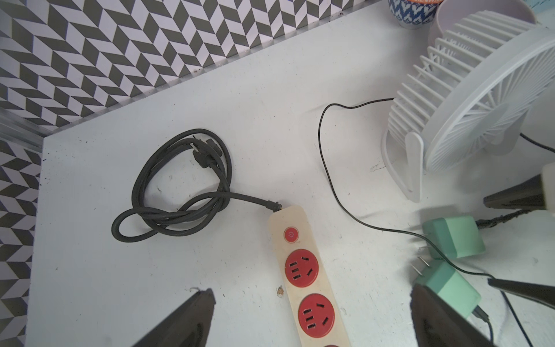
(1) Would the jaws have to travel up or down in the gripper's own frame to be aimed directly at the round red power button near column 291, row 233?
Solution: Down.
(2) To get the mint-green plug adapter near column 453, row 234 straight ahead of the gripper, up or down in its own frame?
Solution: Down.
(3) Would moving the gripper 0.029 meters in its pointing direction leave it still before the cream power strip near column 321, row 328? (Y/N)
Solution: Y.
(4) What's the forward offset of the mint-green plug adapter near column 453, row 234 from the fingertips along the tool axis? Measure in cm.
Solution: 10.7 centimeters.
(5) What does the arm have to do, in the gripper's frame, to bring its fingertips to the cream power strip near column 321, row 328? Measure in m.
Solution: 0.030 meters to the right, 0.118 meters down, 0.048 meters forward.
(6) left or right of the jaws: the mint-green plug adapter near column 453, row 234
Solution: Right.
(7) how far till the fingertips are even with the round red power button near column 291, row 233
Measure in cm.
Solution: 11.3 centimeters.
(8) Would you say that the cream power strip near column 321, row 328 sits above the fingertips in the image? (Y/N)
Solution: N.
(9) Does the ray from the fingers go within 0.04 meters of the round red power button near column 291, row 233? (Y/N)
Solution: N.
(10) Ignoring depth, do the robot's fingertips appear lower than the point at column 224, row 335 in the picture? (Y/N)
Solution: N.
